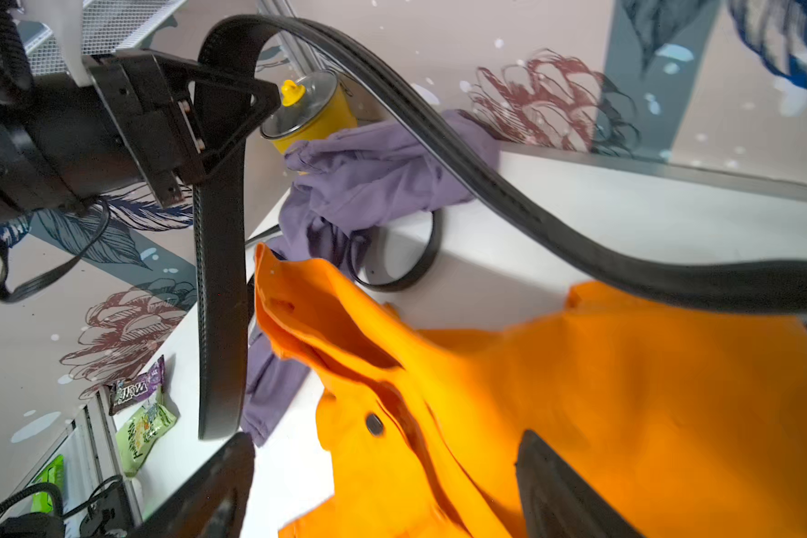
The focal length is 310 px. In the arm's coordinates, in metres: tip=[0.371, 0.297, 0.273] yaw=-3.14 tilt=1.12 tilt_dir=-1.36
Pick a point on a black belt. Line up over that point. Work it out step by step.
Black belt: at (219, 284)
Spot straight below the gripper: (472, 478)
Gap right in the picture ≈ -0.143 m
Gap up in the picture ≈ 0.105 m
Picture right, in the arm's axes = (cos(yaw), sin(yaw)) = (cos(-3.14), sin(-3.14)) = (-1.000, -0.002)
Picture up, in the arm's axes = (-sin(yaw), cos(yaw)) = (0.002, -1.000)
Move = gap right × picture right + gap up × picture up = -0.143 × (-1.000, -0.002) + 0.105 × (0.002, -1.000) = (0.143, -0.105) m
Target = tip + move = (0.371, 0.297) + (0.143, -0.105) = (0.514, 0.192) m
Length of the move = √(0.143² + (-0.105)²) = 0.177 m
Lined up before moving (within 0.02 m)? 0.177 ≥ 0.02, so no
